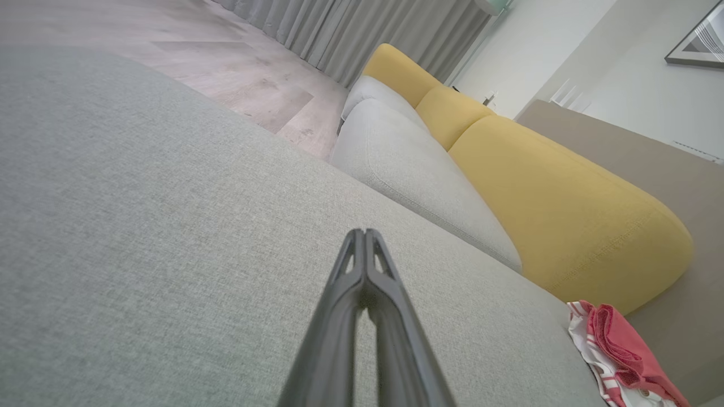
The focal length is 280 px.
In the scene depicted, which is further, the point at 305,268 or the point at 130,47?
the point at 130,47

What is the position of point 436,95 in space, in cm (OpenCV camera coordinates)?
(63.1, -100.9, 230.6)

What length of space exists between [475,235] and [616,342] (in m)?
0.357

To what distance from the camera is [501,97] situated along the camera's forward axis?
6.683 ft

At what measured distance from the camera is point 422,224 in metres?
0.433

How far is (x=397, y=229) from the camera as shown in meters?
0.351

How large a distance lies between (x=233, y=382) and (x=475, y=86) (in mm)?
2933

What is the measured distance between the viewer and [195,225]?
18.4 cm

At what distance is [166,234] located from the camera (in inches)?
6.60

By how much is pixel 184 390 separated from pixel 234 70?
189.0 cm

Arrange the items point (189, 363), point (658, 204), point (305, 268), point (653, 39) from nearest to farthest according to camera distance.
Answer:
point (189, 363), point (305, 268), point (658, 204), point (653, 39)

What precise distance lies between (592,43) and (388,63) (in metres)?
1.537

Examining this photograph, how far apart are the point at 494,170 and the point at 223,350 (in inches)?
49.27

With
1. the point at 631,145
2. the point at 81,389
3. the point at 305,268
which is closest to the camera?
the point at 81,389

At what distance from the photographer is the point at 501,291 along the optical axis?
15.20 inches

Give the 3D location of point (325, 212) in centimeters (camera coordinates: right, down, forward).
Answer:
(-3.7, -0.4, 28.4)

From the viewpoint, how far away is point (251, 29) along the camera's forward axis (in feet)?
9.388

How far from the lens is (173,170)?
0.691 feet

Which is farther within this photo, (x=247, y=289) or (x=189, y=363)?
(x=247, y=289)

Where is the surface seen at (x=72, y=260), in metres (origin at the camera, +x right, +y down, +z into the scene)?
(-0.142, 0.022, 0.129)

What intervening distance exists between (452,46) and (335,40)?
53.80 inches

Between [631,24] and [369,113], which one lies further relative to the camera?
[631,24]

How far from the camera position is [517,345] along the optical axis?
0.974ft
